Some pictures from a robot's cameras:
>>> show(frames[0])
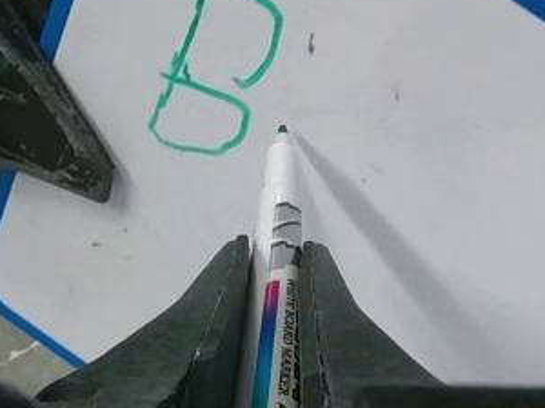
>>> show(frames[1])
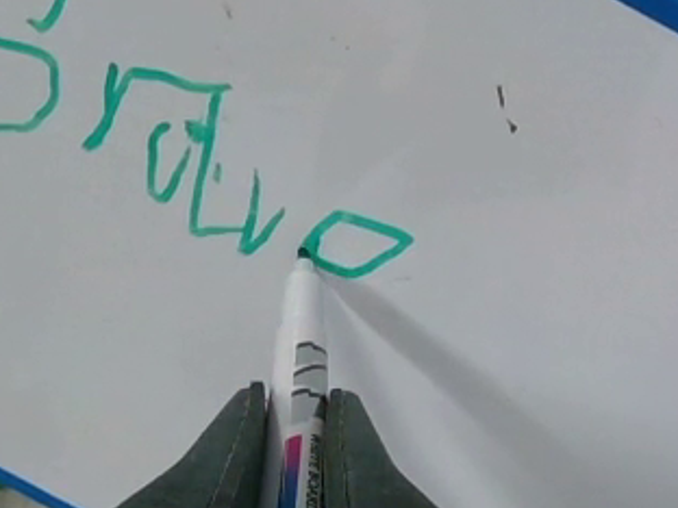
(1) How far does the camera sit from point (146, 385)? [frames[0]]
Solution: Roughly 79 mm.
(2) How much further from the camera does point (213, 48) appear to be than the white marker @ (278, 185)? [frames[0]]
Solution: 31 mm behind.
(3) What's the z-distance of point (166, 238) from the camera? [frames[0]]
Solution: Roughly 235 mm from the viewpoint.
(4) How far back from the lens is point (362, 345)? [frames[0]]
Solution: The depth is 93 mm.
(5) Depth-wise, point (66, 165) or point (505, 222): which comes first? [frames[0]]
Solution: Point (505, 222) is the nearer one.
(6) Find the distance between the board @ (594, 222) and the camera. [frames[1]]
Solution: Estimated at 161 mm.
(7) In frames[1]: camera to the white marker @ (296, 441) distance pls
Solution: The camera is 125 mm from the white marker @ (296, 441).
